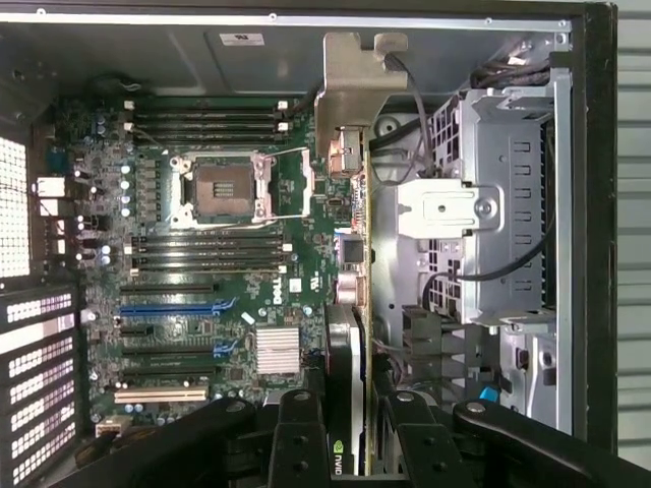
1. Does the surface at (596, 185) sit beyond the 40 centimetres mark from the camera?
No.
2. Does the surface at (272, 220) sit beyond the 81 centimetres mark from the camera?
No.
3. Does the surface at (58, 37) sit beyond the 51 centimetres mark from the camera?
No.
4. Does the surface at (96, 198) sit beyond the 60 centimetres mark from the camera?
No.
